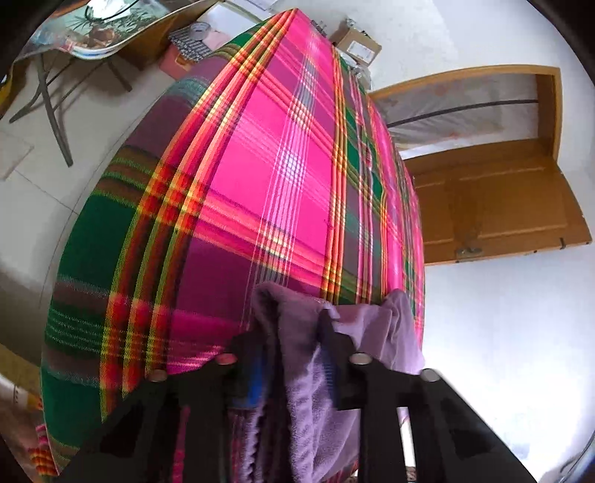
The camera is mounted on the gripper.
Operator: Estimate the camera's range to the point at (470, 371). [metres] Reply in plain English.
Robot: The z-distance from the camera to the point at (470, 371) is 1.023 m.
Operator: between the point at (209, 141) and the point at (394, 327) which is further from camera
Reply in plain English.
Robot: Between the point at (209, 141) and the point at (394, 327), the object deeper in the scene is the point at (394, 327).
Operator: Give the depth of the point at (370, 189) relative to the camera. [metres] Reply in plain English.
Robot: The point at (370, 189) has a depth from the camera of 0.309 m.
